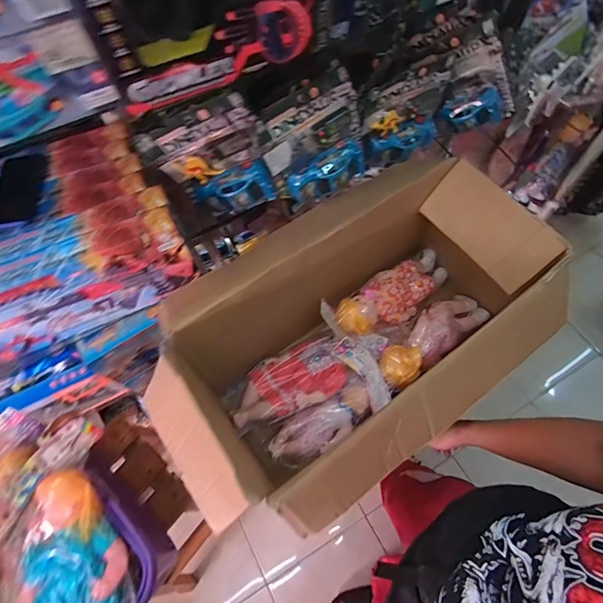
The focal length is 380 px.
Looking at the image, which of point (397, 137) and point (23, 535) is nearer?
point (23, 535)

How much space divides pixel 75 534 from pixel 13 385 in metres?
0.47

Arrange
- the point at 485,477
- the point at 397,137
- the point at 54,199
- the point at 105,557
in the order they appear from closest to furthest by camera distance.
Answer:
the point at 105,557 < the point at 54,199 < the point at 397,137 < the point at 485,477

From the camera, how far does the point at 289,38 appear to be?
0.48 m

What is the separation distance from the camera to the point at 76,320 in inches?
29.25

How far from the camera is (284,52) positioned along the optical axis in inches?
19.31

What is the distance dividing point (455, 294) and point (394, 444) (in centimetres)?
53.8

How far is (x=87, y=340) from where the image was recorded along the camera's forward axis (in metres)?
0.78

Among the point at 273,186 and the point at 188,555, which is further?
the point at 188,555

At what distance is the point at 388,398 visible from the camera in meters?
0.77

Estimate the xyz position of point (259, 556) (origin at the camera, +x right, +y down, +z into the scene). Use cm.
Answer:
(-14.4, 88.8, 132.7)

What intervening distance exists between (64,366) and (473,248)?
3.051 feet

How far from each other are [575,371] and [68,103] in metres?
1.82

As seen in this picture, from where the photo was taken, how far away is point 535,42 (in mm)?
832

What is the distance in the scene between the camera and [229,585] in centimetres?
129.3

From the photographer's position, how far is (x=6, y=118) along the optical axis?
0.42 m

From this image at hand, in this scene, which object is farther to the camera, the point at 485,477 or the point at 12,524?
the point at 485,477

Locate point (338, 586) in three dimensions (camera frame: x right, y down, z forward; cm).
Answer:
(12.9, 96.5, 128.3)

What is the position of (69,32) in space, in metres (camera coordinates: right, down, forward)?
(-0.233, -0.270, 0.393)

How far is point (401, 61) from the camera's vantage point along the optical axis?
0.73 m

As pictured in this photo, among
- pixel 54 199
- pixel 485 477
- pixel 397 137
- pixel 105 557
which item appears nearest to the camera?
pixel 105 557

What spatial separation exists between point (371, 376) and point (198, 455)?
0.40m

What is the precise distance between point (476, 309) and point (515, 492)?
43.3 cm
